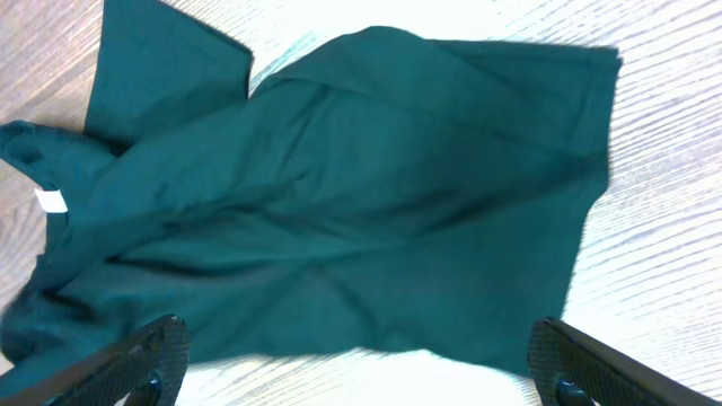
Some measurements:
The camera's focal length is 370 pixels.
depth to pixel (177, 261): 40 centimetres.
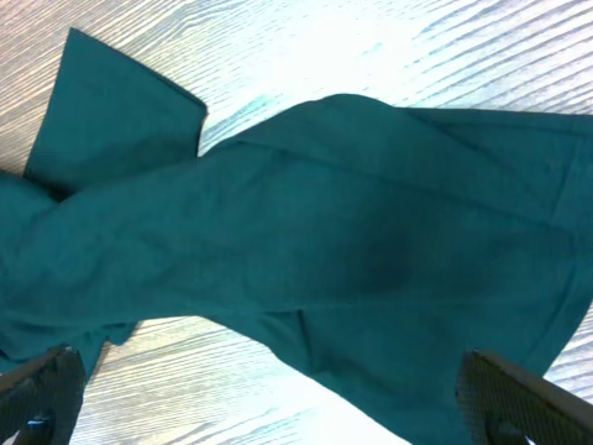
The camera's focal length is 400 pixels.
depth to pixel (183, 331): 40 centimetres.
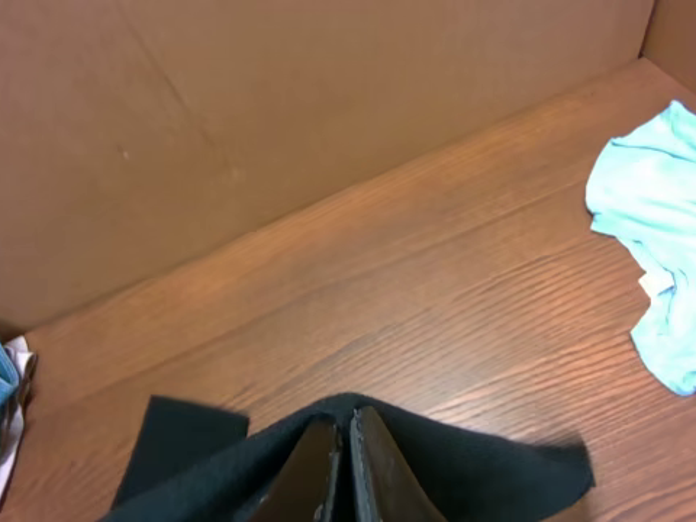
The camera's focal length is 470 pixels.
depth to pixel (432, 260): 67 centimetres.
